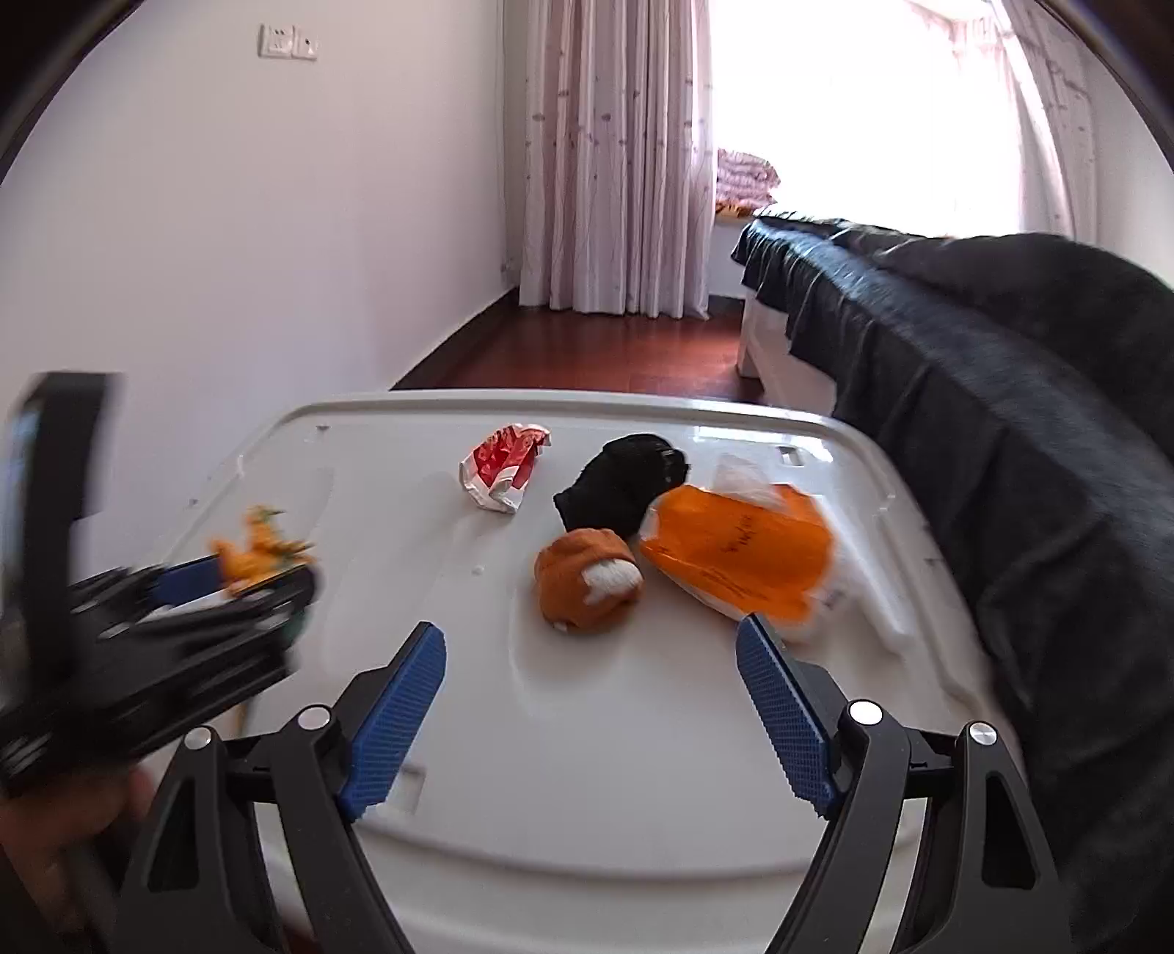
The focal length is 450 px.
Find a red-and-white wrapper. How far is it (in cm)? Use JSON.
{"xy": [495, 472], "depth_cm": 31.2}
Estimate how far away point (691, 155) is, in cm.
131.8
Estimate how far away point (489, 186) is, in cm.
139.8
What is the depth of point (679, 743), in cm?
18.6
